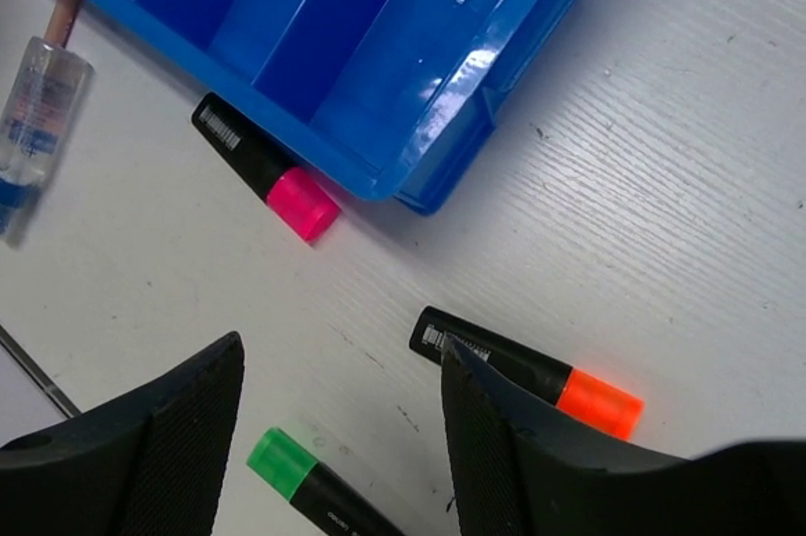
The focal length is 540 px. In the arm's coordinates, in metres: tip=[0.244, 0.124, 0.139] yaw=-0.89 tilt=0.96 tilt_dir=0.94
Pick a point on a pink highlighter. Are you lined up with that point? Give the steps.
Pink highlighter: at (273, 174)
Going straight down, the gripper lands at: (435, 328)
Offset right in the picture ≈ -0.086 m
Offset up in the picture ≈ 0.078 m
Picture right, in the arm's axes = (cos(yaw), sin(yaw)) = (cos(-0.89), sin(-0.89)) = (0.629, -0.777)
Picture up, in the arm's axes = (-sin(yaw), cos(yaw)) = (0.777, 0.629)
Move = offset right × picture right + offset up × picture up = -0.086 × (0.629, -0.777) + 0.078 × (0.777, 0.629) = (0.007, 0.116) m
Goal = tip + move = (0.244, 0.124) + (0.007, 0.116) = (0.251, 0.240) m
Length of the move = √(0.007² + 0.116²) = 0.116 m
Lined up (within 0.02 m)? 0.116 ≥ 0.02, so no
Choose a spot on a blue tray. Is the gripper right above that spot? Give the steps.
Blue tray: at (378, 57)
Going straight down, the gripper lands at: (435, 328)
Offset right in the picture ≈ -0.031 m
Offset up in the picture ≈ 0.138 m
Picture right, in the arm's axes = (cos(yaw), sin(yaw)) = (cos(-0.89), sin(-0.89)) = (0.629, -0.777)
Picture up, in the arm's axes = (-sin(yaw), cos(yaw)) = (0.777, 0.629)
Move = offset right × picture right + offset up × picture up = -0.031 × (0.629, -0.777) + 0.138 × (0.777, 0.629) = (0.088, 0.111) m
Goal = tip + move = (0.244, 0.124) + (0.088, 0.111) = (0.332, 0.235) m
Length of the move = √(0.088² + 0.111²) = 0.142 m
Lined up (within 0.02 m)? 0.142 ≥ 0.02, so no
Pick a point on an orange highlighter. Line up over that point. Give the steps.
Orange highlighter: at (595, 402)
Going straight down, the gripper lands at: (435, 328)
Offset right in the picture ≈ 0.071 m
Offset up in the picture ≈ -0.030 m
Picture right, in the arm's axes = (cos(yaw), sin(yaw)) = (cos(-0.89), sin(-0.89)) = (0.629, -0.777)
Picture up, in the arm's axes = (-sin(yaw), cos(yaw)) = (0.777, 0.629)
Move = offset right × picture right + offset up × picture up = 0.071 × (0.629, -0.777) + (-0.030) × (0.777, 0.629) = (0.021, -0.074) m
Goal = tip + move = (0.244, 0.124) + (0.021, -0.074) = (0.265, 0.050) m
Length of the move = √(0.021² + (-0.074)²) = 0.077 m
Lined up already (within 0.02 m)? 0.077 ≥ 0.02, so no
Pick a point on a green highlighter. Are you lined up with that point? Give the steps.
Green highlighter: at (282, 463)
Going straight down, the gripper lands at: (435, 328)
Offset right in the picture ≈ -0.080 m
Offset up in the picture ≈ -0.073 m
Picture right, in the arm's axes = (cos(yaw), sin(yaw)) = (cos(-0.89), sin(-0.89)) = (0.629, -0.777)
Picture up, in the arm's axes = (-sin(yaw), cos(yaw)) = (0.777, 0.629)
Move = offset right × picture right + offset up × picture up = -0.080 × (0.629, -0.777) + (-0.073) × (0.777, 0.629) = (-0.107, 0.016) m
Goal = tip + move = (0.244, 0.124) + (-0.107, 0.016) = (0.137, 0.140) m
Length of the move = √((-0.107)² + 0.016²) = 0.108 m
Lined up (within 0.02 m)? 0.108 ≥ 0.02, so no
